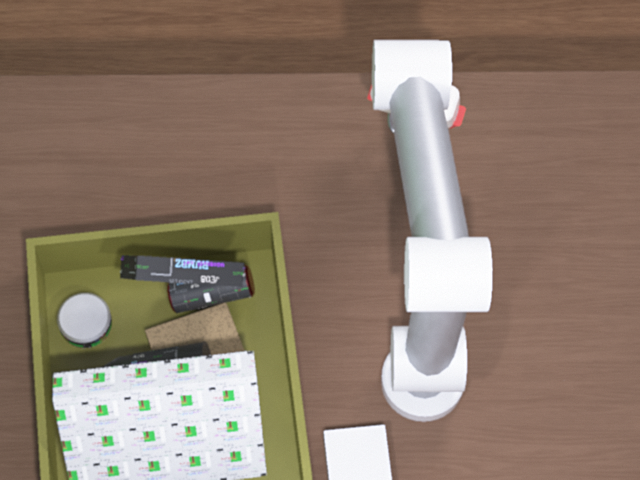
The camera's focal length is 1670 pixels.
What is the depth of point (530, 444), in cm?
264.5
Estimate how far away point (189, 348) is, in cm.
259.2
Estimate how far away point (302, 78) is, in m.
2.898
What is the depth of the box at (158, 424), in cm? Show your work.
Real size: about 29.1 cm
Opposite edges: (60, 436), (259, 413)
Size in the image = sqrt((259 - 60)^2 + (436 - 413)^2) = 200 px
Depth = focal length * real size / size in the image = 1670 * 29.1 / 200 = 243.0 cm
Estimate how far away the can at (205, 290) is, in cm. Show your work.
Real size: about 13.8 cm
Opposite edges: (169, 299), (253, 280)
Size in the image = sqrt((253 - 169)^2 + (299 - 280)^2) = 86 px
Depth = focal length * real size / size in the image = 1670 * 13.8 / 86 = 268.0 cm
